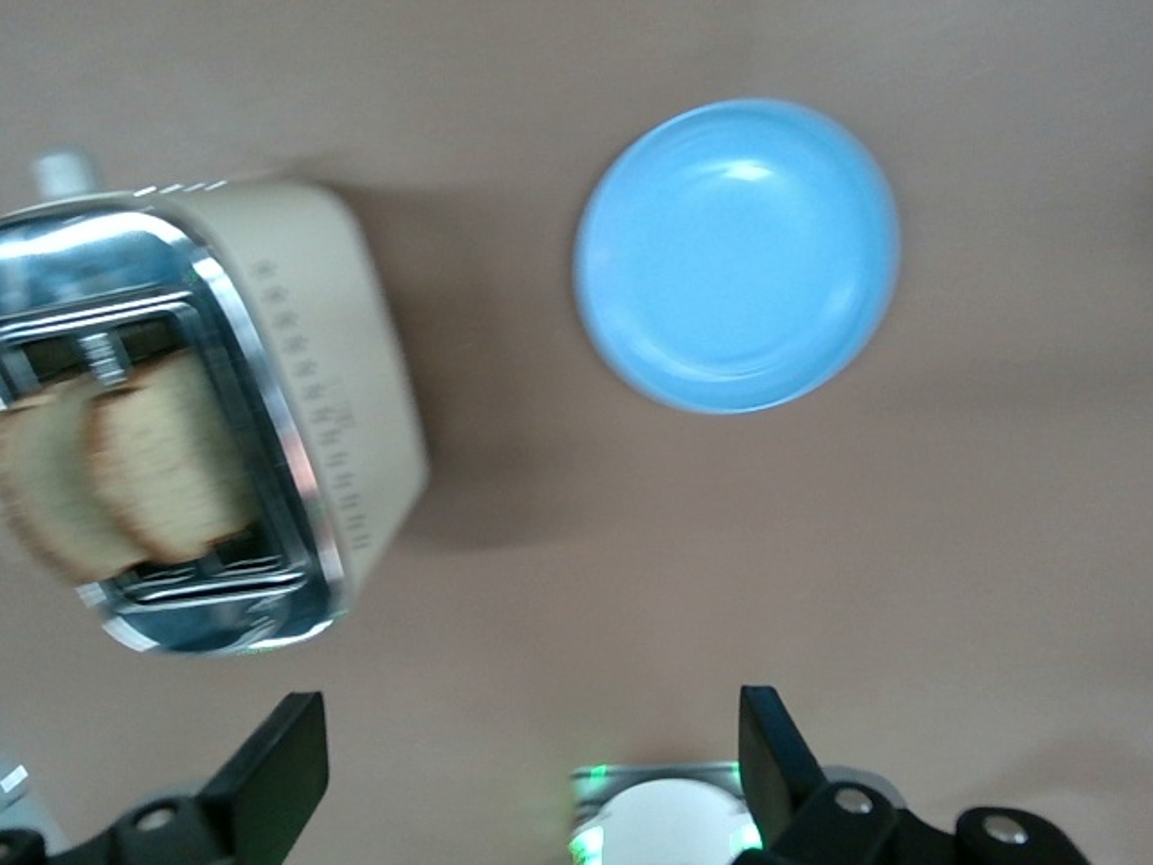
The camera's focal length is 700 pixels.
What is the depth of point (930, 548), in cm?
54.5
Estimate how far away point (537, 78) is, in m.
0.436
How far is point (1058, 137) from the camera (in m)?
0.430
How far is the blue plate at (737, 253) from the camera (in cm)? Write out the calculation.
Physical size ≈ 20.0 cm
Edges: (736, 101), (736, 413)
Apparent size = 413 − 101 = 312 px
Distance from the camera = focal length × physical size ÷ apparent size = 700 × 20.0 ÷ 312 = 44.9 cm
